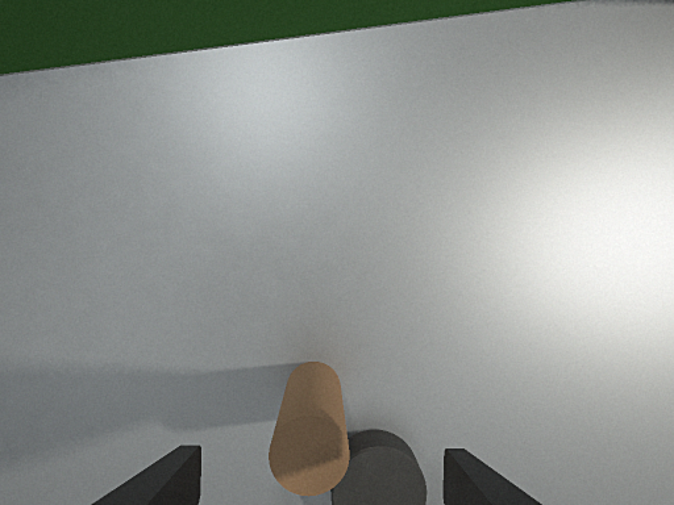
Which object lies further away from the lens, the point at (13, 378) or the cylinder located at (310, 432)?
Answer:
point at (13, 378)
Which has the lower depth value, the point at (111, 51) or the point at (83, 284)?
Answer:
point at (83, 284)
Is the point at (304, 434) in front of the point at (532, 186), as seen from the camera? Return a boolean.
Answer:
True
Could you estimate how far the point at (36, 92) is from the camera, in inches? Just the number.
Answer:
9.6
